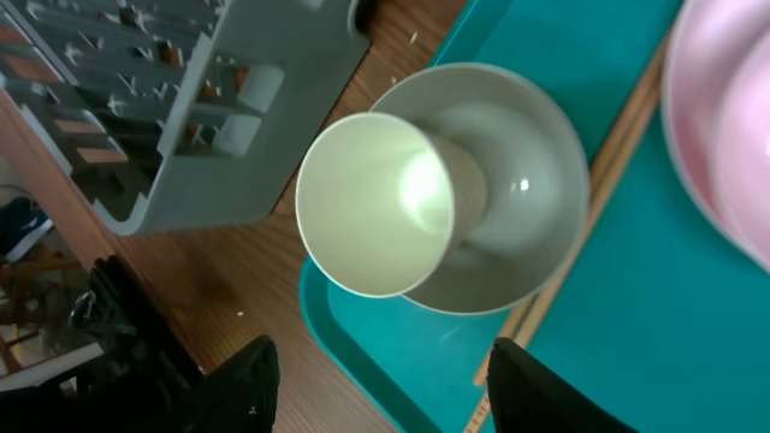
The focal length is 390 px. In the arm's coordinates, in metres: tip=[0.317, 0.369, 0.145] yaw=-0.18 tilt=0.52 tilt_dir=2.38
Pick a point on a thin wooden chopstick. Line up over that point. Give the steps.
Thin wooden chopstick: pixel (623, 137)
Where the gripper would land: (492, 242)
Error right in the image ≈ 0.060 m
Error up in the image ≈ 0.059 m
Image right, in the arm's axes = (cos(yaw), sin(yaw)) = (cos(-0.18), sin(-0.18)) = (0.984, -0.179)
Image up, in the arm's axes = (-sin(yaw), cos(yaw)) = (0.179, 0.984)
Move = error right × image right + error up × image up = 0.060 × (0.984, -0.179) + 0.059 × (0.179, 0.984) = (0.070, 0.047) m
New position = tip + move = (0.317, 0.369) + (0.070, 0.047) = (0.387, 0.416) m
Distance to move = √(0.070² + 0.047²) = 0.084 m
Already lined up (within 0.02 m)? 0.084 ≥ 0.02, so no
